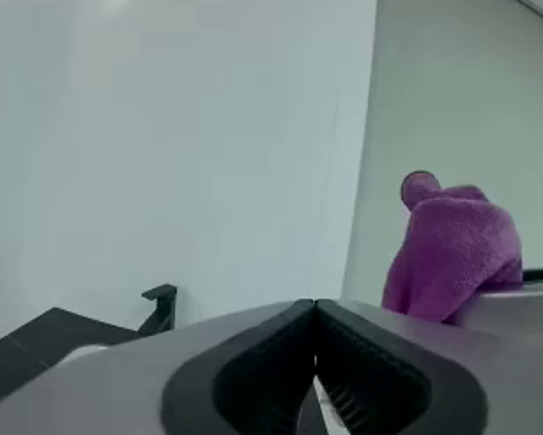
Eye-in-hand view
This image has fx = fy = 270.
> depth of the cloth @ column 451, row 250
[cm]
12
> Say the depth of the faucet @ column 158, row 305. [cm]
74
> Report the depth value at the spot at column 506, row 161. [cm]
100
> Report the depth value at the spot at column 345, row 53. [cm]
75
